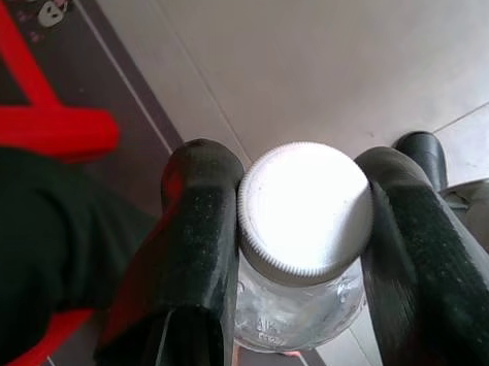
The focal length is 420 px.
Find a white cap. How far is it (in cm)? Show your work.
Location: (304, 204)
Edge pixels: (305, 142), (305, 285)
Size in pixels = 285 − 142 = 143 px
Actual size ≈ 2.9 cm
Depth = focal length × actual size ÷ size in pixels = 420 × 2.9 ÷ 143 = 8.5 cm
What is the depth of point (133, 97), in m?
0.693
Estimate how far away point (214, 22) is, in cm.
64.9
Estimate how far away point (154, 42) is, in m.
0.674
